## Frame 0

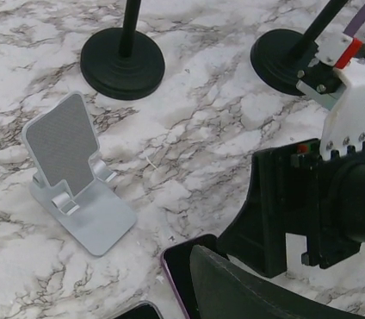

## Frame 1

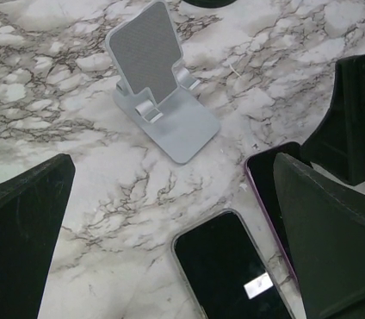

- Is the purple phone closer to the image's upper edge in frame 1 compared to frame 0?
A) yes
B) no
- A
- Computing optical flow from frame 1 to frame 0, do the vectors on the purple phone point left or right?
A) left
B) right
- A
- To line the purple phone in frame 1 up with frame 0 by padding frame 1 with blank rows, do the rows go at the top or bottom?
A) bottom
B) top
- B
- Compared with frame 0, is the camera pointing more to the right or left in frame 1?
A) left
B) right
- A
